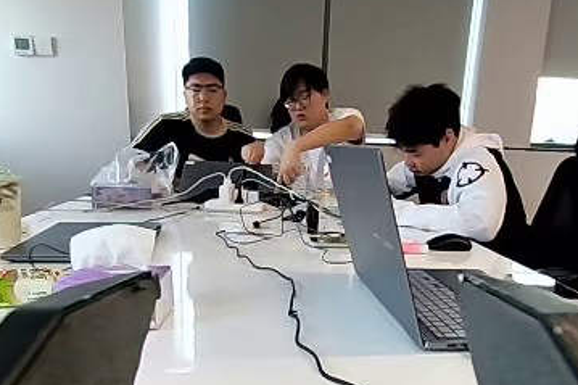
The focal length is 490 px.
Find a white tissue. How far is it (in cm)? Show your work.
Location: (110, 245)
Endpoints: (70, 247), (153, 247)
Apparent size = 153 - 70 = 83 px
Physical size ≈ 10.4 cm
Distance from the camera = focal length × physical size / apparent size = 490 × 10.4 / 83 = 61.4 cm
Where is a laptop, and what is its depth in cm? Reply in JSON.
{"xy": [45, 247], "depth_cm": 93.2}
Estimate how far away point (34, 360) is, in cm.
6.2
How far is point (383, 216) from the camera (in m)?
0.581
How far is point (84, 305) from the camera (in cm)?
7.3
